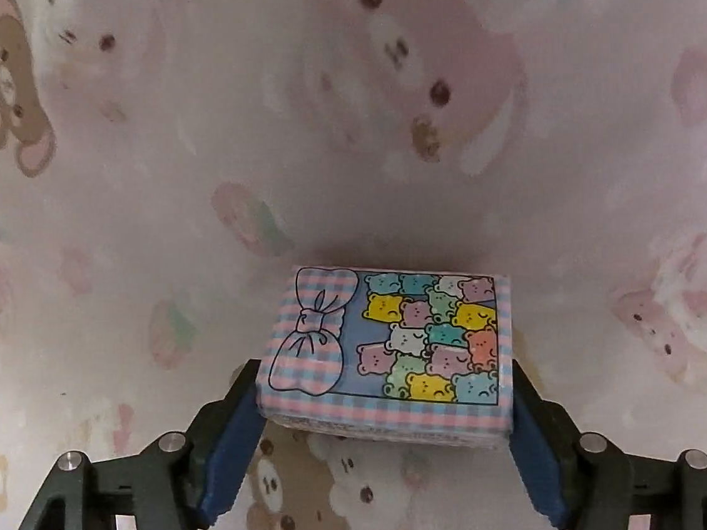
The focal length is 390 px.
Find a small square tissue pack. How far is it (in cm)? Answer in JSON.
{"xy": [389, 346], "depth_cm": 10.6}
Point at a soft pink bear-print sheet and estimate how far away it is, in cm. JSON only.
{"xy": [383, 92], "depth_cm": 8.9}
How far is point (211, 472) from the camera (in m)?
0.067
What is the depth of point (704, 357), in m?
0.129
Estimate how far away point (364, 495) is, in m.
0.113
